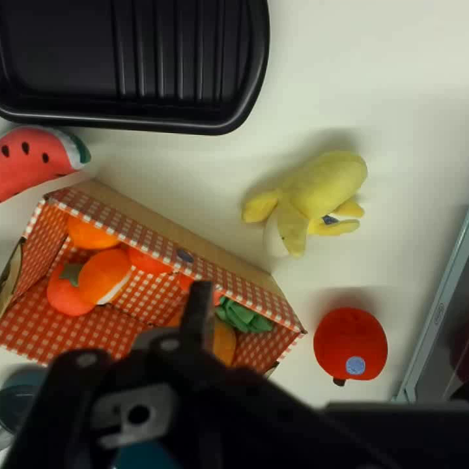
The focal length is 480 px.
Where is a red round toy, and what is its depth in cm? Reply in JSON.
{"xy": [351, 344], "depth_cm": 50.2}
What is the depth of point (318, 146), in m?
0.46
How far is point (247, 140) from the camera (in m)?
0.46
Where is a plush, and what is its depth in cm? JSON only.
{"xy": [224, 342], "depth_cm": 50.4}
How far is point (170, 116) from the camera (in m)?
0.42
